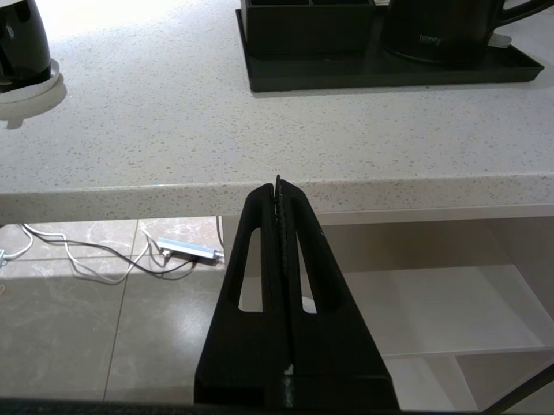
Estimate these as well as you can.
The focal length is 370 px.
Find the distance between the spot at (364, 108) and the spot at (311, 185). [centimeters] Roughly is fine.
It comes to 14 centimeters.
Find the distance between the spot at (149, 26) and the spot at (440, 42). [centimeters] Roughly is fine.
It comes to 40 centimeters.
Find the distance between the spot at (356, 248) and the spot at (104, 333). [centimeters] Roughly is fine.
It comes to 89 centimeters.
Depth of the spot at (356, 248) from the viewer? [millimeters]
Somewhere near 741 millimeters.
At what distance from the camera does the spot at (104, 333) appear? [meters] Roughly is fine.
Roughly 1.15 meters from the viewpoint.
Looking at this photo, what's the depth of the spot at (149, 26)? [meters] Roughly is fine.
That's 0.53 meters.
